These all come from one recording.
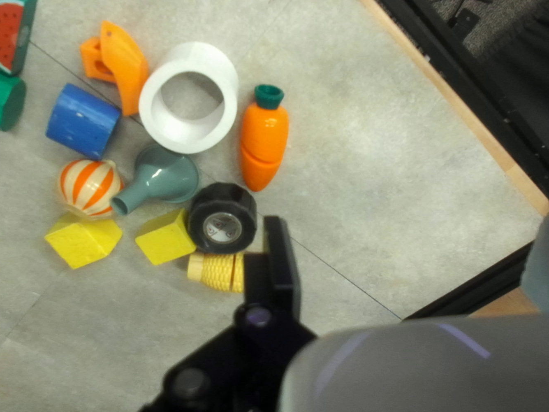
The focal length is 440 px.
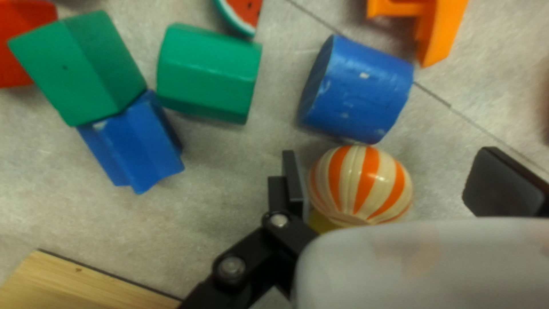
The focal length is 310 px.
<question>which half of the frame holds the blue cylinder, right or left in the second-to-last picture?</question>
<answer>left</answer>
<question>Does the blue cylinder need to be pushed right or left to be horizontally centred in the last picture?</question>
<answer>left</answer>
